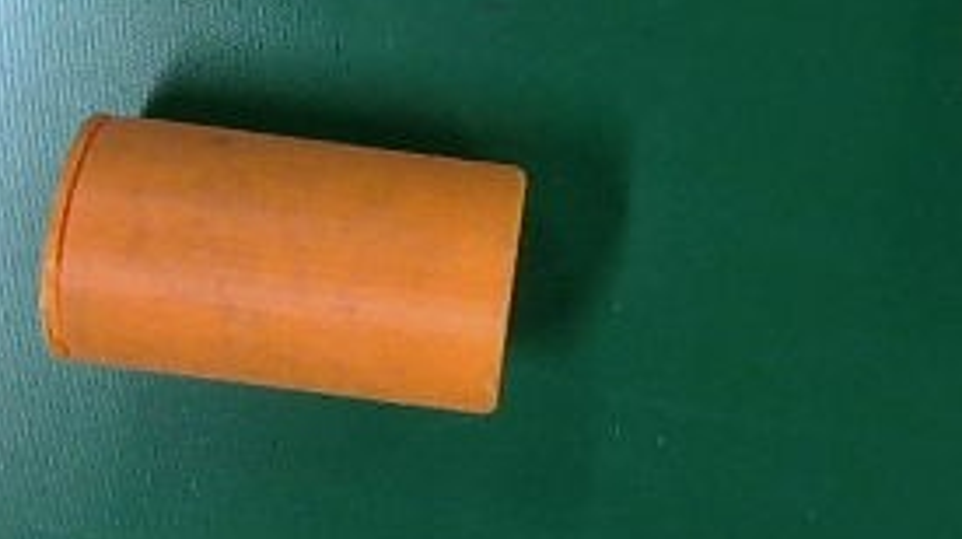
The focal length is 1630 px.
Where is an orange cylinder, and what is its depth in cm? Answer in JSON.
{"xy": [211, 253], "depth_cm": 28.5}
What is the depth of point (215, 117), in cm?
31.4
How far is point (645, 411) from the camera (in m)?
0.321
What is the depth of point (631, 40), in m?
0.311
